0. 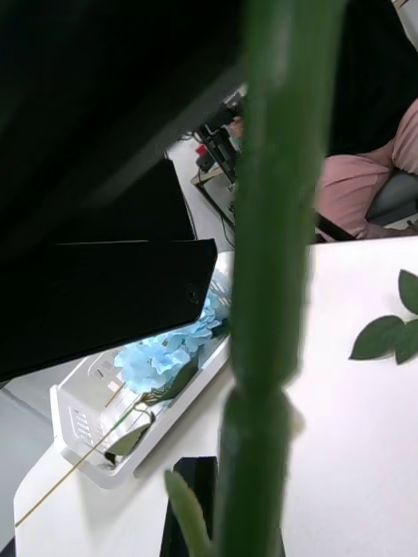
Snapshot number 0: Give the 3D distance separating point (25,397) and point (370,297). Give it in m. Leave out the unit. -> 2.06
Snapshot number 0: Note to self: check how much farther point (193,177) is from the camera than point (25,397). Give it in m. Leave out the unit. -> 0.39
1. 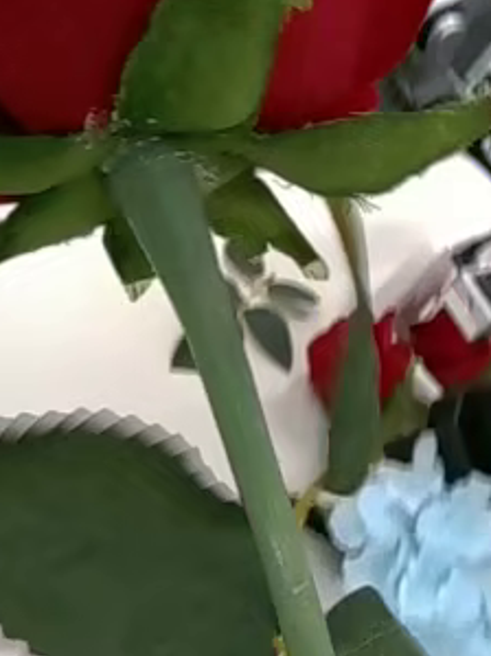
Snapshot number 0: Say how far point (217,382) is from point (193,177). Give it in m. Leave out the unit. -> 2.03
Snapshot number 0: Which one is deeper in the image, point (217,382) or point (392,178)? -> point (392,178)
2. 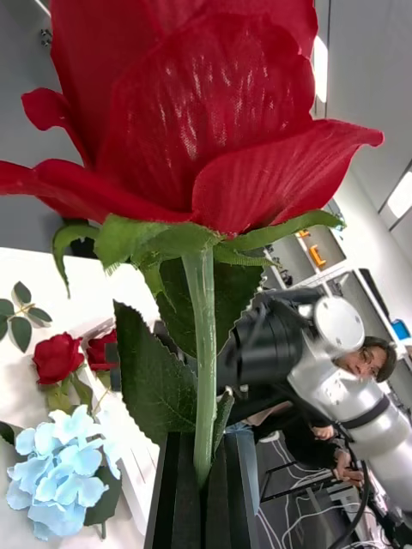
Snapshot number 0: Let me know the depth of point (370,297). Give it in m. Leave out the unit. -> 0.52
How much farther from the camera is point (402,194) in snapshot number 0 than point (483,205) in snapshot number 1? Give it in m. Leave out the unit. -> 0.24
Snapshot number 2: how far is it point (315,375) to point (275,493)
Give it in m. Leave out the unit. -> 3.39
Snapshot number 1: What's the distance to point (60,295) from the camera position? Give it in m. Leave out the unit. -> 0.58
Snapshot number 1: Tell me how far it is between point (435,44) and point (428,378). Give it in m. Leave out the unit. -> 1.63
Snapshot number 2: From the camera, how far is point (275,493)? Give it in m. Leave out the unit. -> 3.11
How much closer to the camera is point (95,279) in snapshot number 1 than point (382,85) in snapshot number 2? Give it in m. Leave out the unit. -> 3.26
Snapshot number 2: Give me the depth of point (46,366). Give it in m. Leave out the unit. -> 0.50
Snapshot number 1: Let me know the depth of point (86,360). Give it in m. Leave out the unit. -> 0.55
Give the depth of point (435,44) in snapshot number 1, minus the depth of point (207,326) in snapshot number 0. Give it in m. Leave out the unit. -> 1.43
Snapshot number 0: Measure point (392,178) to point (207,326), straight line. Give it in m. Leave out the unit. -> 0.94
